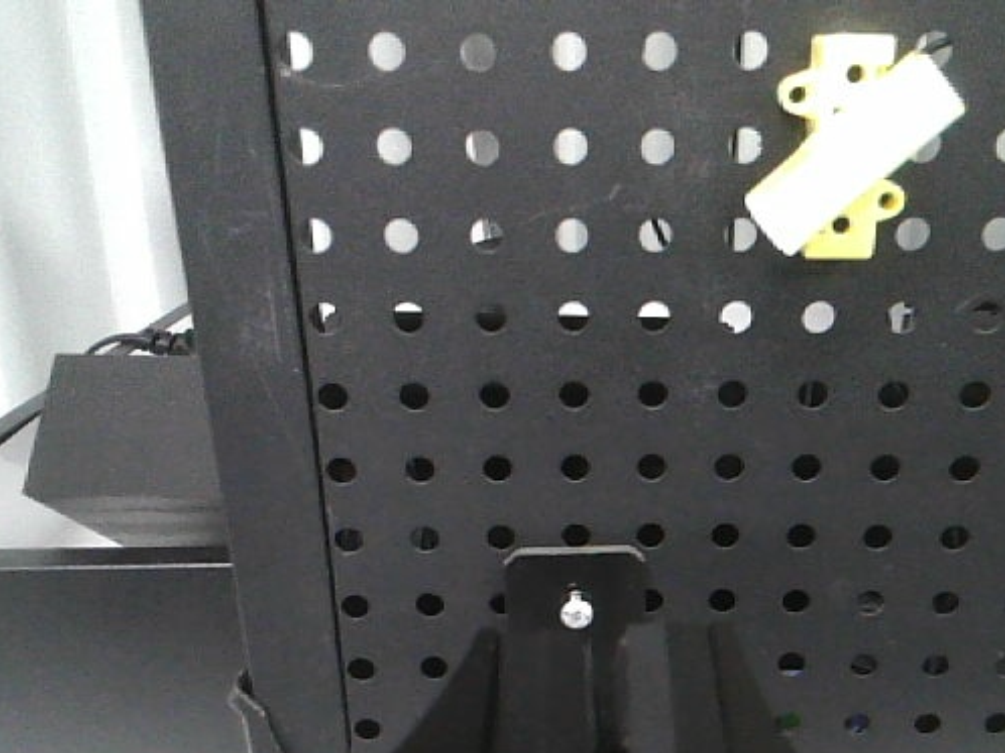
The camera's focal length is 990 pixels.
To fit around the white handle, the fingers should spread 1.4 centimeters.
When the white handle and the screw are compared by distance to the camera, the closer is the white handle.
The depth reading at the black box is 25.3 centimeters.
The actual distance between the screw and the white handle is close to 10.7 centimeters.
